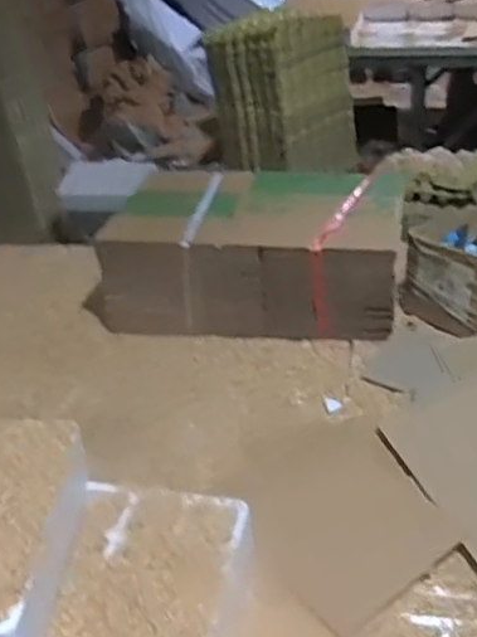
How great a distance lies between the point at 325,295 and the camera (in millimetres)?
1046

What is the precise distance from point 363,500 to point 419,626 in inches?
6.53

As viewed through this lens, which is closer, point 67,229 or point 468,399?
point 468,399

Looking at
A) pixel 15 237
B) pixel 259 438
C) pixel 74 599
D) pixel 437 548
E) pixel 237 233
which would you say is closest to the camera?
pixel 74 599

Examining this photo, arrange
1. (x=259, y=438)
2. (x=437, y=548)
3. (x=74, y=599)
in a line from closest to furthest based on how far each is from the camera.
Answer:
(x=74, y=599), (x=437, y=548), (x=259, y=438)

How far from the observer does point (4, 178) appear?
2.484 metres

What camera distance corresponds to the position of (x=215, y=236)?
1.043 meters

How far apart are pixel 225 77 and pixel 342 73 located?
325mm

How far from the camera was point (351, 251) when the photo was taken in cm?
99.8

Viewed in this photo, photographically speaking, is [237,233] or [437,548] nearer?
[437,548]

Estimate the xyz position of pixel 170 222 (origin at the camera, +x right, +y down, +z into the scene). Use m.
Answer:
(-0.100, -0.142, 1.104)

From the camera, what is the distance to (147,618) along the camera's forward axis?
637 millimetres

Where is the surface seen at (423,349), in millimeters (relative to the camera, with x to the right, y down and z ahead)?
(265, 44, 1071)

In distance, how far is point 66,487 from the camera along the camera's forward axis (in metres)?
0.726

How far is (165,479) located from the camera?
874 mm

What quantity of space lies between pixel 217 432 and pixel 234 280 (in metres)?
0.224

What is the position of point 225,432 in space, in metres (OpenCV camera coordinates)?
(-0.016, 0.145, 0.952)

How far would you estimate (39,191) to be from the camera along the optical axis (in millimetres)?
2529

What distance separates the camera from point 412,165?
2127 mm

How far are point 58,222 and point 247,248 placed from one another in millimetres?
1689

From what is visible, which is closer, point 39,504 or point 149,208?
point 39,504

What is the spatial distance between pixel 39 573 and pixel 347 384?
50.7 cm

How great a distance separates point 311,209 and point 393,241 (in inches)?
5.45
